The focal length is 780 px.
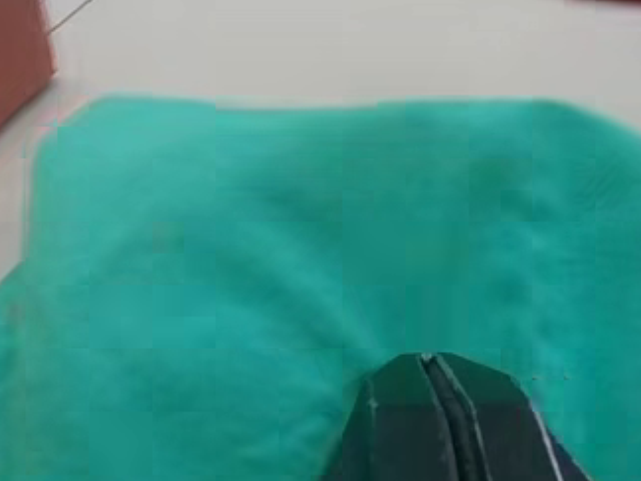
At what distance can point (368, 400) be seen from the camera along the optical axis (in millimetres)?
73

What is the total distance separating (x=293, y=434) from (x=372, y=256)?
29mm

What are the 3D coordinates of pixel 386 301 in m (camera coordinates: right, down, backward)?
(0.009, 0.008, -0.102)

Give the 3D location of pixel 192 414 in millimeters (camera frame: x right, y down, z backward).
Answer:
(-14, 19, -85)

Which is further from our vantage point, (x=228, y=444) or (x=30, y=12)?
(x=30, y=12)

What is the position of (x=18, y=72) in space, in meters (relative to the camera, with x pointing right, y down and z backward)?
(-0.085, -0.047, -0.226)

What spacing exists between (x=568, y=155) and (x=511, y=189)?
11 mm

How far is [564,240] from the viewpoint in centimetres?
10.6

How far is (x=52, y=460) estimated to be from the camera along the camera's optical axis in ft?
0.26

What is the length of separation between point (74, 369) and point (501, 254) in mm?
56

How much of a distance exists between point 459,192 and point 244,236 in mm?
30

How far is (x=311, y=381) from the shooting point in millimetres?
92

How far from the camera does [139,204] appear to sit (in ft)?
0.35

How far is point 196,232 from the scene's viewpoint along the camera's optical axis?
0.334ft

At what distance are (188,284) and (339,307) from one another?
0.063 ft

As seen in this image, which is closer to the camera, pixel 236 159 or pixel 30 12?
pixel 236 159

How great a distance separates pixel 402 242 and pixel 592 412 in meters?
0.03

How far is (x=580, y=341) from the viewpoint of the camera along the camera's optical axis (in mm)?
100

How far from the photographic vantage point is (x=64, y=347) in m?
0.09

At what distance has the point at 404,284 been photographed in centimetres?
10.3

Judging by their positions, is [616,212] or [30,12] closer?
[616,212]
